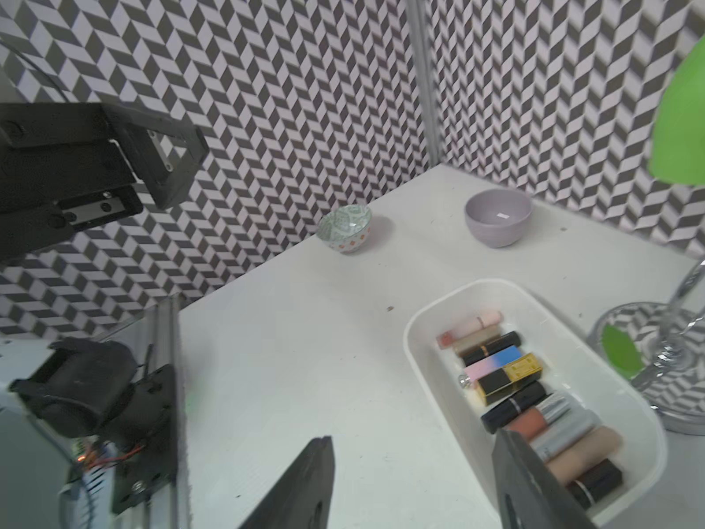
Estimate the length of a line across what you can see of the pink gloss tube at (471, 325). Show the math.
Actual span ≈ 9.3 cm
Opposite edges: (437, 342), (500, 312)
Span in pixels = sqrt((500 - 437)^2 + (342 - 312)^2) = 70 px
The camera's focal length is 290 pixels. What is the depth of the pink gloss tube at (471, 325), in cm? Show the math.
Depth = focal length * actual span / span in pixels = 290 * 9.3 / 70 = 38.5 cm
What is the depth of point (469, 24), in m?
0.57
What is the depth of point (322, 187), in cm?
70.9
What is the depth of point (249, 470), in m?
0.35
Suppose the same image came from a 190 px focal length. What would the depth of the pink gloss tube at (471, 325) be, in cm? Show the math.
Depth = focal length * actual span / span in pixels = 190 * 9.3 / 70 = 25.2 cm
